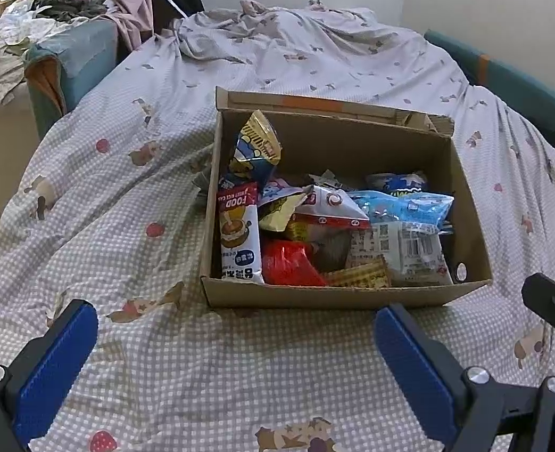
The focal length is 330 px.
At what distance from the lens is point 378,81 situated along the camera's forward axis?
901mm

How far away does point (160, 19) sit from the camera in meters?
1.076

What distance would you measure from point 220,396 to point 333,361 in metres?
0.108

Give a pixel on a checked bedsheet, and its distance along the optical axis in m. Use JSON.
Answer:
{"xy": [211, 401], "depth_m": 0.235}

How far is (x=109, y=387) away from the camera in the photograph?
0.228 m

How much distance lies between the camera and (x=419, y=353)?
0.276 feet

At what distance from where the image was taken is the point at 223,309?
0.311 m

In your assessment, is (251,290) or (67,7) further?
(67,7)

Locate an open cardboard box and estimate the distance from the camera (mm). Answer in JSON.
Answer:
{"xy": [339, 295], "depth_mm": 266}

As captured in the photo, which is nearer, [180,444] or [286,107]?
[180,444]

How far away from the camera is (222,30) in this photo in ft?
3.580

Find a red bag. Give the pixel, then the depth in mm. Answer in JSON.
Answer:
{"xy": [289, 266], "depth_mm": 294}

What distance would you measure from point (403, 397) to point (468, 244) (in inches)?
6.90

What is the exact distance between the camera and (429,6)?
133.6 centimetres

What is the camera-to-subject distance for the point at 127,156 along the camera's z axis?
0.422 metres

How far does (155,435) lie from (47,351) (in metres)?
0.188

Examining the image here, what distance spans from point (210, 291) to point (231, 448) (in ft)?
0.439

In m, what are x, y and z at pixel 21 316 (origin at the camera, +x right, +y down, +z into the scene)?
(-0.255, 0.097, 0.248)

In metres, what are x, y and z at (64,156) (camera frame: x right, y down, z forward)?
(-0.292, -0.094, 0.376)

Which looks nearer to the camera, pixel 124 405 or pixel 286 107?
pixel 124 405

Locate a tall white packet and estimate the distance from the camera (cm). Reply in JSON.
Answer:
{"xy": [240, 235], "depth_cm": 28.6}
